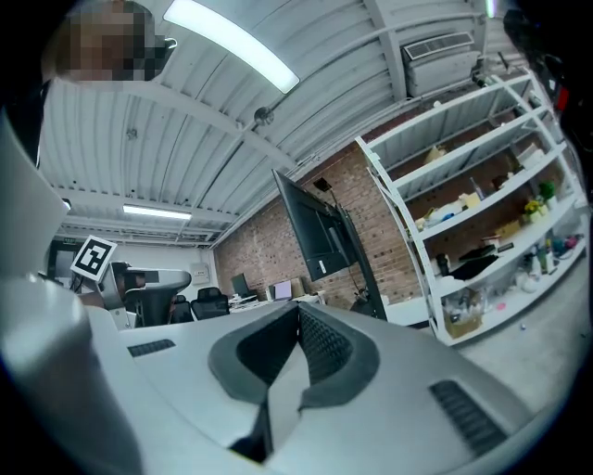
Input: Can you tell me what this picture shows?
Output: A fisheye view from a gripper shows a workshop or office space with a brick wall, a large dark screen, white shelves holding assorted items, and a white ceiling with bright lights.
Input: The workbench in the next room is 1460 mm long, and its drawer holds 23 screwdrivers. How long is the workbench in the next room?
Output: 1460 mm
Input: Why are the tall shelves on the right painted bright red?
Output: They aren't red; they're white.
Input: What's the depth of the point seen at (370, 279) in this frame? (in m)
Output: About 0.97 meters from the camera.
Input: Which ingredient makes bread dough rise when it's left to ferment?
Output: Yeast
